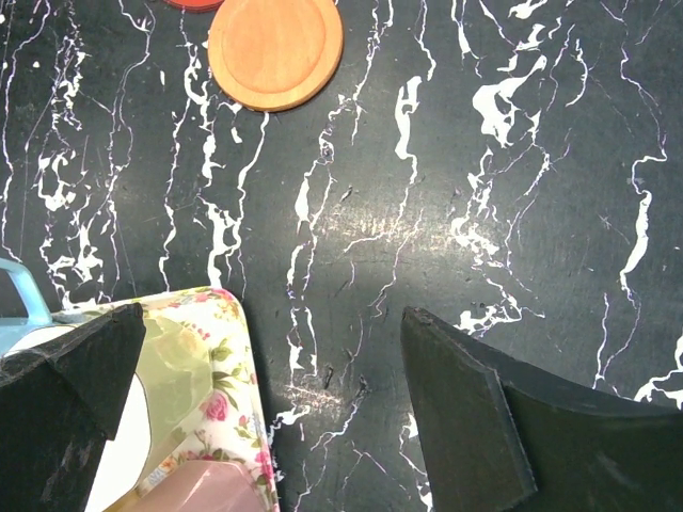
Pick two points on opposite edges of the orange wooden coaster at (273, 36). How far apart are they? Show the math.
Actual size: about 8.7 cm
Opposite edges: (209, 55), (339, 55)
Apparent size = 339 - 209 = 130 px
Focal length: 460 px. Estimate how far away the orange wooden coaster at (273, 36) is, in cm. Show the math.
Distance = focal length * actual size / apparent size = 460 * 8.7 / 130 = 30.8 cm
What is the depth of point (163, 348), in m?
0.232
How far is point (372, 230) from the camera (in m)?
0.293
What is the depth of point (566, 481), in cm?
6.2
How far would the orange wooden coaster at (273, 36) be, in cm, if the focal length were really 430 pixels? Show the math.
Distance = focal length * actual size / apparent size = 430 * 8.7 / 130 = 28.8 cm
